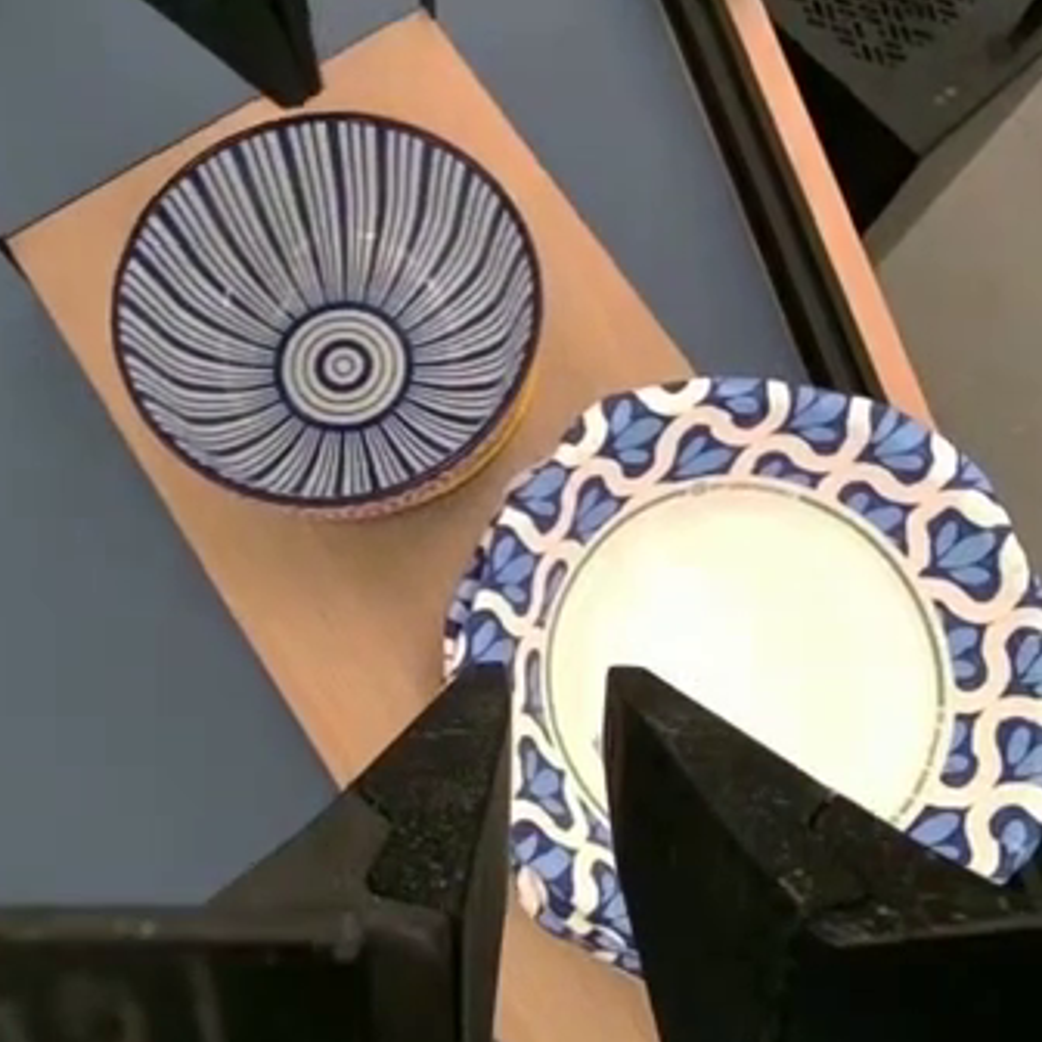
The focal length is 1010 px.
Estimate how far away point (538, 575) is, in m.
0.322
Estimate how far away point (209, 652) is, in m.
0.422
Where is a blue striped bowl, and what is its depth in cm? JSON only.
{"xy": [324, 277], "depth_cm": 32.6}
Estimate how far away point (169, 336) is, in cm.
29.6
